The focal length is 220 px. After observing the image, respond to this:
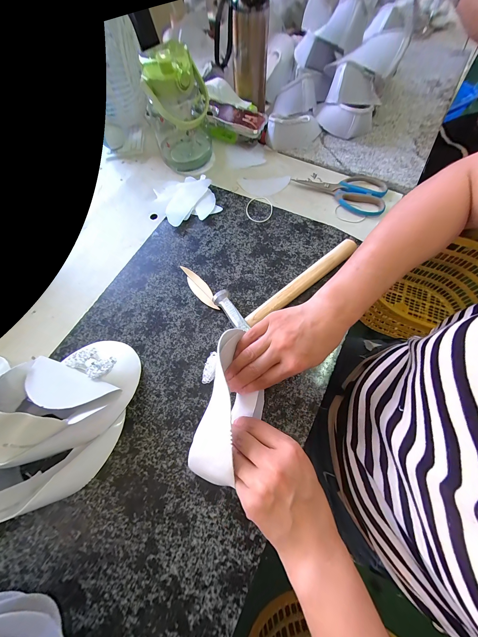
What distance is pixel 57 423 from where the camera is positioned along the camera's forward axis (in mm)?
211

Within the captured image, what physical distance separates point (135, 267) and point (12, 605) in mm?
406

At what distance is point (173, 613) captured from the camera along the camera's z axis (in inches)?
8.92

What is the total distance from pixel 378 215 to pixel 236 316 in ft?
1.142

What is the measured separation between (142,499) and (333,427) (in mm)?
289

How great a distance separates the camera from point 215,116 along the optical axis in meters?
0.506

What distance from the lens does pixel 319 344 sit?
25.0 cm

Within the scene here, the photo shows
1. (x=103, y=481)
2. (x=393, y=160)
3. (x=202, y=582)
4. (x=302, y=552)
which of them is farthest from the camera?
(x=393, y=160)

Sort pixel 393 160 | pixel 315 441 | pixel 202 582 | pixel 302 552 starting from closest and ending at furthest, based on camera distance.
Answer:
1. pixel 302 552
2. pixel 202 582
3. pixel 315 441
4. pixel 393 160

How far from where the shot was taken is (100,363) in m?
0.282

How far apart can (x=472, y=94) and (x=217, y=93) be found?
1633mm

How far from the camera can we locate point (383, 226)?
25.7cm

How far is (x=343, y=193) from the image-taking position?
1.453 feet

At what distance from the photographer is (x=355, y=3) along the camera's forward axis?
44.3 cm

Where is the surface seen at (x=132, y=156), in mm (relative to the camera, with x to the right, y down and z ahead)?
(-266, -407, 554)

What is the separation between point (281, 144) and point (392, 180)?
9.79 inches

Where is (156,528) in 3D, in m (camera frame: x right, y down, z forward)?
(-0.095, 0.241, 0.254)

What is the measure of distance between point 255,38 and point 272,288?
57.6 cm

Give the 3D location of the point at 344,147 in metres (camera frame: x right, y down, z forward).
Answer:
(0.237, -0.385, 0.497)

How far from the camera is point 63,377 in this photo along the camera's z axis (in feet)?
0.862

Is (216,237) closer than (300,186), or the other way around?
(216,237)

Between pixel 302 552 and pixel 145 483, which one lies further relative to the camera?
pixel 145 483
